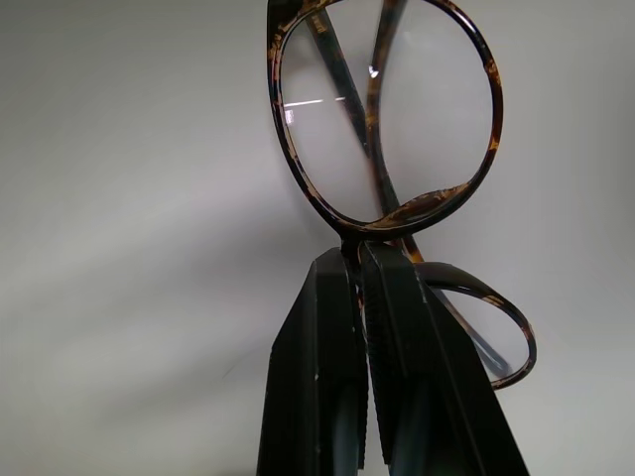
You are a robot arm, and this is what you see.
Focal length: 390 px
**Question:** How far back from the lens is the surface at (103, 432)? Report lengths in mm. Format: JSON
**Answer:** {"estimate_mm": 121}

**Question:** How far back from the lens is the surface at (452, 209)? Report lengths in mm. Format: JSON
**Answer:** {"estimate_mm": 107}

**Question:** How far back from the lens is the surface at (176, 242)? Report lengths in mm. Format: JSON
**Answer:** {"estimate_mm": 109}

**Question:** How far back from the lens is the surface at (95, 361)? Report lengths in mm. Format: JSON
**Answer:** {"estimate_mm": 113}

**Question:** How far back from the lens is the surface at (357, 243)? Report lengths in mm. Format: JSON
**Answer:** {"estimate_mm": 104}

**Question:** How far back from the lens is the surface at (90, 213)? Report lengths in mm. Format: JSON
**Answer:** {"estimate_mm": 101}

